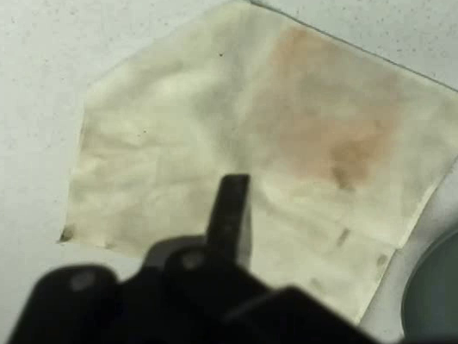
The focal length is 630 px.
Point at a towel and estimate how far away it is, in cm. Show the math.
Location: (276, 105)
Edge pixels: (85, 102), (431, 196)
Span in pixels = √((431 − 85)² + (196 − 102)²) = 359 px
Actual span ≈ 28.8 cm
Distance from the camera = focal length × actual span / span in pixels = 630 × 28.8 / 359 = 50.5 cm
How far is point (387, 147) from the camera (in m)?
0.490
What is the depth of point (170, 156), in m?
0.525
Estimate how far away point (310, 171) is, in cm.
51.3
